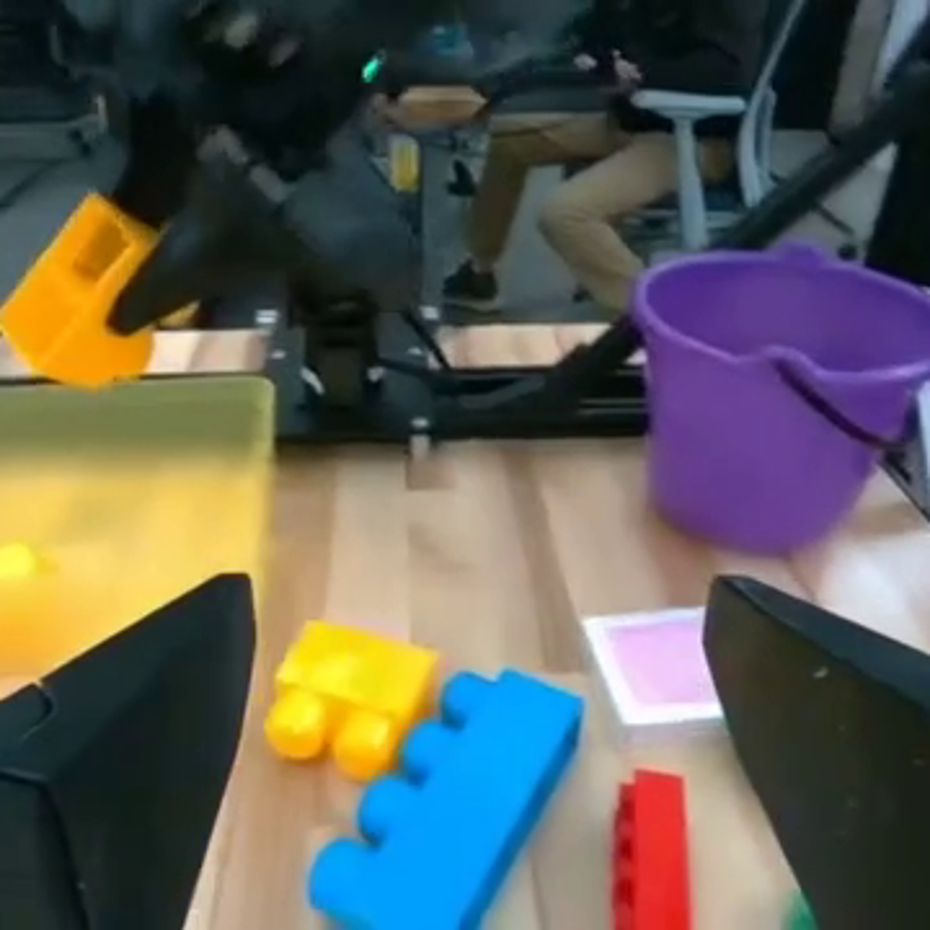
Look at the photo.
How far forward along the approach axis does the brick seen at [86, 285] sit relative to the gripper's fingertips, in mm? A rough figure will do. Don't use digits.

two hundred thirty-five millimetres

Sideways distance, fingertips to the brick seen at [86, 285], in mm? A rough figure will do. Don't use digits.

left one hundred thirty-nine millimetres

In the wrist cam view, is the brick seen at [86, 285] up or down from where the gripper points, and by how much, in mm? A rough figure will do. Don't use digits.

up thirteen millimetres

